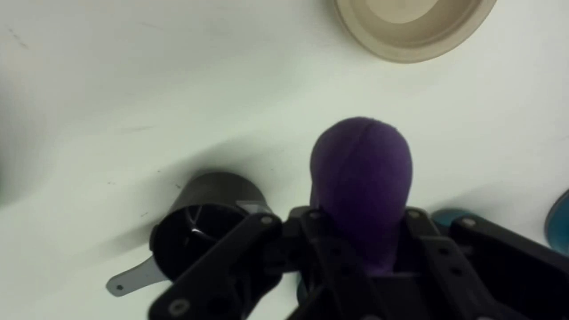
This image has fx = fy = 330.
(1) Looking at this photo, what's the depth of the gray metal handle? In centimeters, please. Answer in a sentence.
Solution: I'd estimate 34.9 cm.
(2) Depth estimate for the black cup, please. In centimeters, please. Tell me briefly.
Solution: About 37.1 cm.
